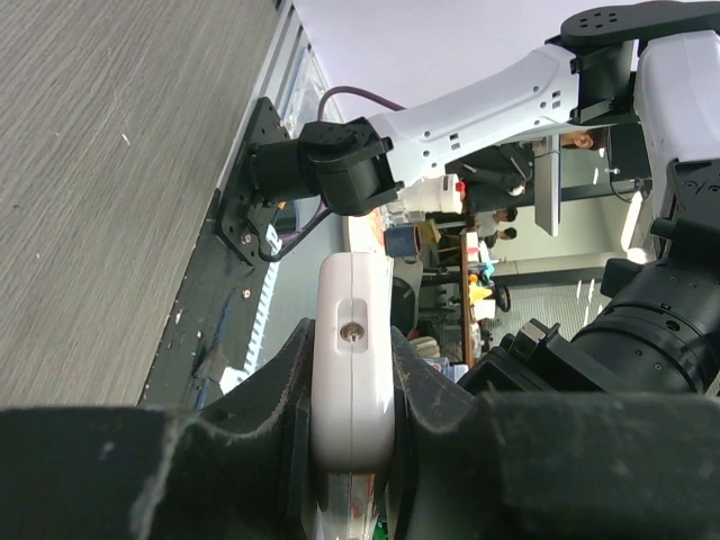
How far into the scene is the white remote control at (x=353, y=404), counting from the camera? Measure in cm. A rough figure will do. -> Approximately 8 cm.
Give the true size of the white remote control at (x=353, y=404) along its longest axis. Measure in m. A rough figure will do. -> Best guess, 0.05 m.
